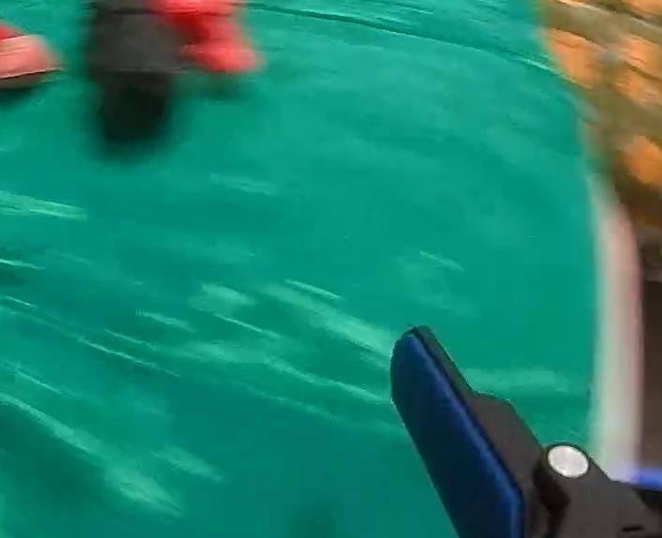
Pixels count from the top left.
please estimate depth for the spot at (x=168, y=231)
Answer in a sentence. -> Measured from the camera, the spot at (x=168, y=231) is 0.210 meters away.
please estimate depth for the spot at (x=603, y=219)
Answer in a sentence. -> Measured from the camera, the spot at (x=603, y=219) is 0.232 meters away.
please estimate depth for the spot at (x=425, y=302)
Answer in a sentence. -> Measured from the camera, the spot at (x=425, y=302) is 0.200 meters away.
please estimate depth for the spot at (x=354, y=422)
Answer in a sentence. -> Measured from the camera, the spot at (x=354, y=422) is 0.169 meters away.
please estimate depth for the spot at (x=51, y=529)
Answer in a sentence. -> Measured from the camera, the spot at (x=51, y=529) is 0.135 meters away.
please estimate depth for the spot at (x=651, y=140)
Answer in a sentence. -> Measured from the camera, the spot at (x=651, y=140) is 0.438 meters away.
